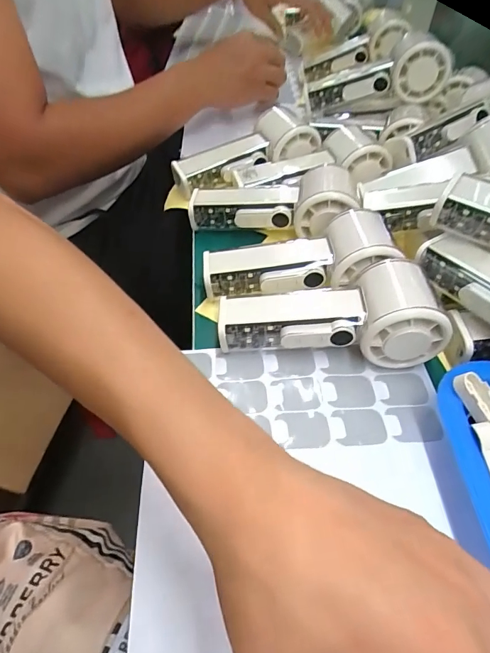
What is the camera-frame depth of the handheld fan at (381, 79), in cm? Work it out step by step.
Edges: (313, 112), (447, 47)
Physical span across the view: about 16.5 cm
Apparent span = sqrt((447 - 313)^2 + (112 - 47)^2) = 149 px
Focal length: about 420 px
Distance from the camera = focal length * physical span / apparent span = 420 * 16.5 / 149 = 46.5 cm
